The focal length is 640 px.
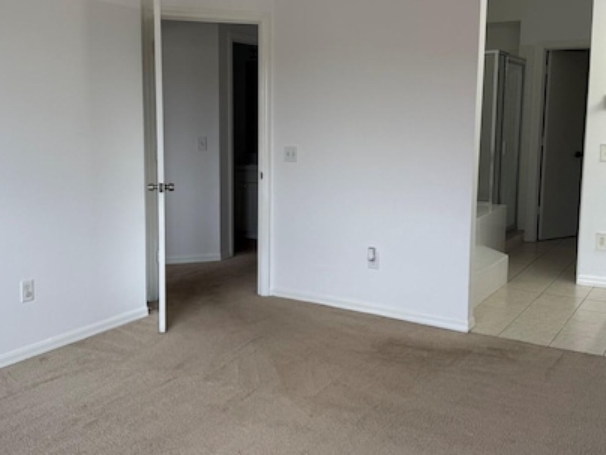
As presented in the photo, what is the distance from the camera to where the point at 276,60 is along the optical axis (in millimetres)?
4270

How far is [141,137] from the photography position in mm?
3891

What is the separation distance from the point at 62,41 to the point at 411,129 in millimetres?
2042

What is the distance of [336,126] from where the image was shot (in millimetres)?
4126

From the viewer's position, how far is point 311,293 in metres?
4.42

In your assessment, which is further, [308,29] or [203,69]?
[203,69]

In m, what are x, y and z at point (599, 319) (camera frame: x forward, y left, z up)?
(4.13, -1.88, -0.58)

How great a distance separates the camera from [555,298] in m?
4.60

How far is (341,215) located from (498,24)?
3616mm

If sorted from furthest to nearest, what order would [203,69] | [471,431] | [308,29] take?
[203,69] > [308,29] > [471,431]

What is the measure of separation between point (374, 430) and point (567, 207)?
5.00m

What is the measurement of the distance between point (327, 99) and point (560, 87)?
3482mm

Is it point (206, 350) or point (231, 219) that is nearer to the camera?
point (206, 350)

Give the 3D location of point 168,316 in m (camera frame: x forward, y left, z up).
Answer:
(4.05, 0.84, -0.55)

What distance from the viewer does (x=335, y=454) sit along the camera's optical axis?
2.48 metres

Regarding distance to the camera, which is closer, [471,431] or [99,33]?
[471,431]

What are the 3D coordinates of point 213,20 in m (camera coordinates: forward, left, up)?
(4.14, 0.59, 1.36)

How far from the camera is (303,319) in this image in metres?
4.06

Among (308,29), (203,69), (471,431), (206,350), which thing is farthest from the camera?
(203,69)

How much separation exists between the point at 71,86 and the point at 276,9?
4.95 ft

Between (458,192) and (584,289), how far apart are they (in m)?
1.76

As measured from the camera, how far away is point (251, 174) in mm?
6372

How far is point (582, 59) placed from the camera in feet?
21.7
